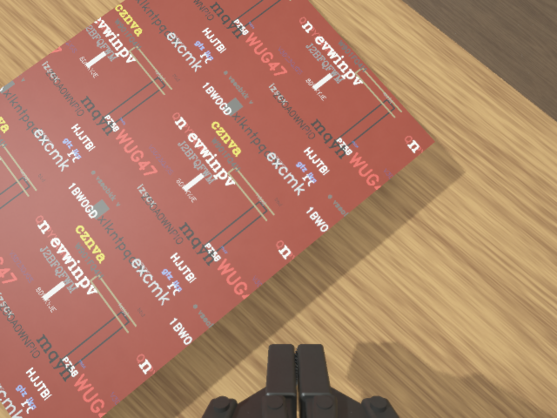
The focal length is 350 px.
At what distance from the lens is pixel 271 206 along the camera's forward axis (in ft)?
0.489

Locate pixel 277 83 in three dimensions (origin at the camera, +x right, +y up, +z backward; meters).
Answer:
(-0.001, 0.056, -0.156)

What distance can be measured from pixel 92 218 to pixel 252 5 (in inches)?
4.66

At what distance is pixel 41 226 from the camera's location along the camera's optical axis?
5.82 inches

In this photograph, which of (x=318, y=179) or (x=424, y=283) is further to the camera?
(x=424, y=283)

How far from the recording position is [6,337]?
14.2 cm

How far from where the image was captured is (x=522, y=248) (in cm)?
18.1

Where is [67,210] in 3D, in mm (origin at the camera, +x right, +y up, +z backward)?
(-89, -1, -149)

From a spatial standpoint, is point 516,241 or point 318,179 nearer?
point 318,179

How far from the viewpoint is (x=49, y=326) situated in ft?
0.468

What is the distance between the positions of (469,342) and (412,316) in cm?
3.0

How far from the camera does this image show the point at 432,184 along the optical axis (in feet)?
0.609

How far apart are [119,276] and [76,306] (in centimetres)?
2.1

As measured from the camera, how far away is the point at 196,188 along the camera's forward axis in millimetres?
150

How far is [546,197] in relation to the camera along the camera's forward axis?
0.606ft

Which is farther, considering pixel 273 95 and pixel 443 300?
pixel 443 300

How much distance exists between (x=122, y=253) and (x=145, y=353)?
1.64 inches

